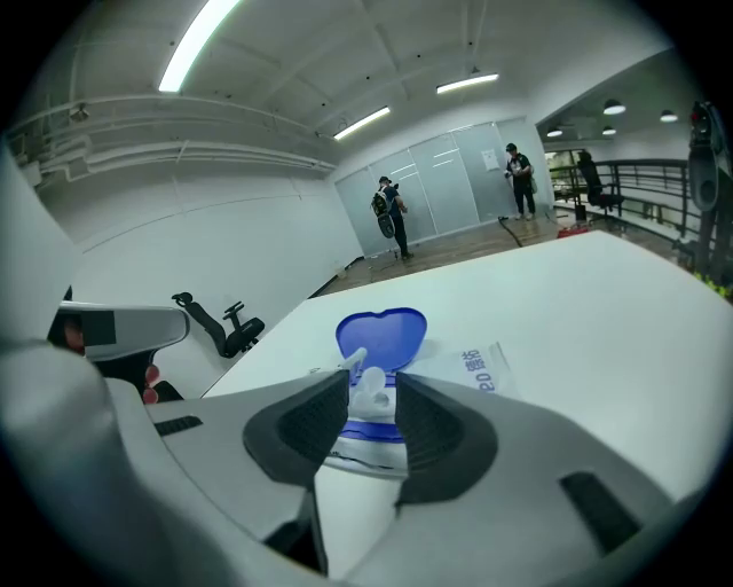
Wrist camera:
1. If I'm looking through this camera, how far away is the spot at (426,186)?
365.0 cm
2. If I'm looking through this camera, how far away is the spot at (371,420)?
11.5 cm
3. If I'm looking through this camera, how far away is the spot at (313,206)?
371.1 cm
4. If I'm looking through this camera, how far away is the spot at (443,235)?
400.7 cm
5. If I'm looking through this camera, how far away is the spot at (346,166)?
403.0 cm
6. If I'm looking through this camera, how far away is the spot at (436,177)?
346.7 cm
